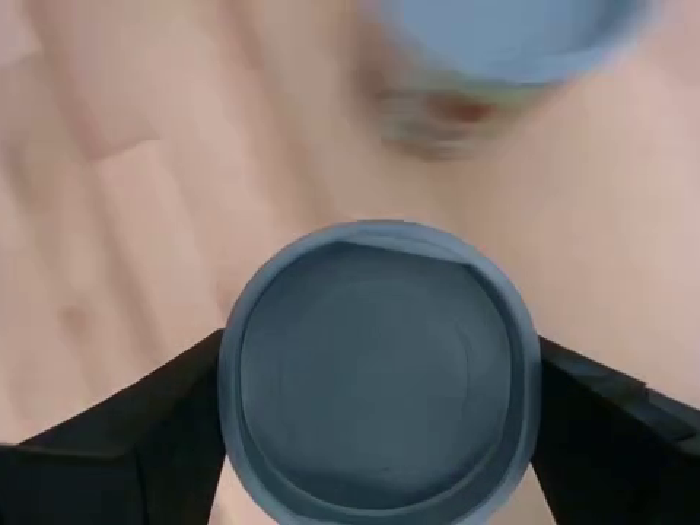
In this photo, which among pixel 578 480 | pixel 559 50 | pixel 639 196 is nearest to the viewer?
pixel 578 480

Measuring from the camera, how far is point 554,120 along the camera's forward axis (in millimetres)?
299

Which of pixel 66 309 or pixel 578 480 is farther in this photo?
pixel 66 309

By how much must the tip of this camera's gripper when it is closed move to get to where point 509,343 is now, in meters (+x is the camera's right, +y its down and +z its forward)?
(0.024, -0.004, -0.020)

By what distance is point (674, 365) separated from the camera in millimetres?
294

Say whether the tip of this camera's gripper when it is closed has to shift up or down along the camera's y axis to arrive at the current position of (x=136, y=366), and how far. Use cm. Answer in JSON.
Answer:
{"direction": "down", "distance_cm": 4.3}

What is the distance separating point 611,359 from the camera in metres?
0.291

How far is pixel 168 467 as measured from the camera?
0.215ft

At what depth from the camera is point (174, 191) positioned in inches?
11.09

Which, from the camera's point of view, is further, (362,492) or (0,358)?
(0,358)

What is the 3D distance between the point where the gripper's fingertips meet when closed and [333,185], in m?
0.191

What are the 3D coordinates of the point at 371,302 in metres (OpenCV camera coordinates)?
(0.004, 0.008, 0.089)

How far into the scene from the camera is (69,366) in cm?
27.1

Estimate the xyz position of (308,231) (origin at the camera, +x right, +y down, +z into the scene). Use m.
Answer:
(-0.025, -0.019, 0.285)

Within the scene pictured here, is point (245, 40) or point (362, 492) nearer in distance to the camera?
point (362, 492)

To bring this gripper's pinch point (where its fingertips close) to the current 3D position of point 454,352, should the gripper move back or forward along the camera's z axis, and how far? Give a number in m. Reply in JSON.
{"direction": "back", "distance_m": 0.019}

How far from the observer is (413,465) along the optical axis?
0.092 meters

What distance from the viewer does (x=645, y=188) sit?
0.300 metres

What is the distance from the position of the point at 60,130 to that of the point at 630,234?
1.166 feet

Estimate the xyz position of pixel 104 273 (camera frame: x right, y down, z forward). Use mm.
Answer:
(-147, 7, 276)

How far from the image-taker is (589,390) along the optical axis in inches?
2.98

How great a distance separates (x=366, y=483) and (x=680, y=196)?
0.995ft

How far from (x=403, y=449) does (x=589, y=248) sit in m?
0.249

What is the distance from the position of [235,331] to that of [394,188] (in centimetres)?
21.6

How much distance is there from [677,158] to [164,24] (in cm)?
33.1

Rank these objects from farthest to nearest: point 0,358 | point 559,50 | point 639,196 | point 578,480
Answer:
point 639,196, point 0,358, point 559,50, point 578,480

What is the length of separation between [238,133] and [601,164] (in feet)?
0.740
